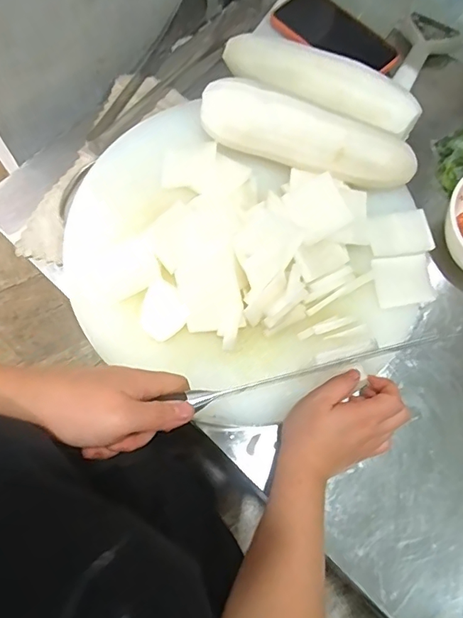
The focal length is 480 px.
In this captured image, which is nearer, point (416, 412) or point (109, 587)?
point (109, 587)

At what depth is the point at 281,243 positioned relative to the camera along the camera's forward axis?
0.464m

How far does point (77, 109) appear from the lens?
634mm

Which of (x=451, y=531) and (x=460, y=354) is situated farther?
(x=460, y=354)

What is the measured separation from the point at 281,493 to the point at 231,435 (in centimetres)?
9.3

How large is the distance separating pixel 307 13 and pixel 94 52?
1.066 ft

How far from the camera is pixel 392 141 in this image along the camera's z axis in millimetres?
494

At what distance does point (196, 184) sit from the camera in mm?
520

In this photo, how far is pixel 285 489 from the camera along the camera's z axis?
1.270 feet

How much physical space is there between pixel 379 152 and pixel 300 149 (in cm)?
8.1

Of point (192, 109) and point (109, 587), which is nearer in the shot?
point (109, 587)

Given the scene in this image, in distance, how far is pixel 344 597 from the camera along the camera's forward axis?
115.6 centimetres

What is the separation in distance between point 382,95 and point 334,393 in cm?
34.7

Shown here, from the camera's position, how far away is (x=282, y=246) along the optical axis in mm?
464

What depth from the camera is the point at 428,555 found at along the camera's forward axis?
44.0cm

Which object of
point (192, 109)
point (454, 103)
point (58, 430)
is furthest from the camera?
point (454, 103)

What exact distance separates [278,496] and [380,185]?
334 millimetres

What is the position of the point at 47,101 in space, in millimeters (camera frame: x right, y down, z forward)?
(-222, -251, 581)

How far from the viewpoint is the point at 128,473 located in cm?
39.3

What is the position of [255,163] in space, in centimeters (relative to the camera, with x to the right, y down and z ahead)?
(2.7, -15.9, 52.7)

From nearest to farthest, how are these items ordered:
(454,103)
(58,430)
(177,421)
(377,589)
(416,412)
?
(58,430)
(177,421)
(377,589)
(416,412)
(454,103)

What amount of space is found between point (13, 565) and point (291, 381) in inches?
10.41

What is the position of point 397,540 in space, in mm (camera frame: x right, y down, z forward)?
(154, 214, 445)
